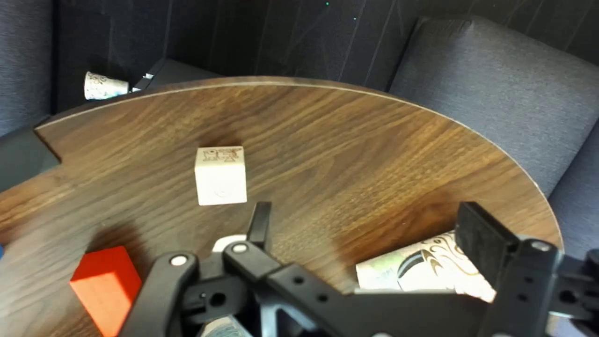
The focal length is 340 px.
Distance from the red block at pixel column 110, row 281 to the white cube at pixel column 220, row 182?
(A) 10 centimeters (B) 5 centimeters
(A)
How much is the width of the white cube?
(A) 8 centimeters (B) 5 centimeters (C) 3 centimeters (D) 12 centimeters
(C)
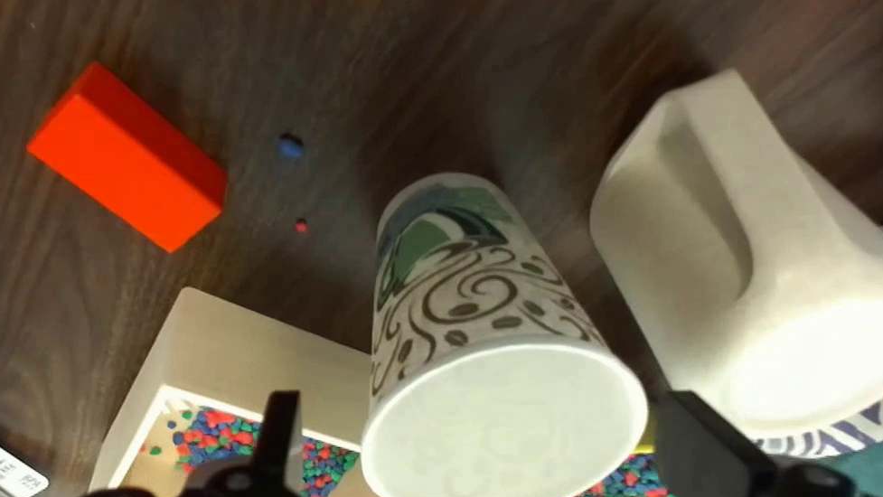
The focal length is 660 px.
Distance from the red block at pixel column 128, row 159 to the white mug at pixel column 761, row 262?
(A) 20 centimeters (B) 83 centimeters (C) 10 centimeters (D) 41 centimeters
(A)
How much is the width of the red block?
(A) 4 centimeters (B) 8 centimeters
(A)
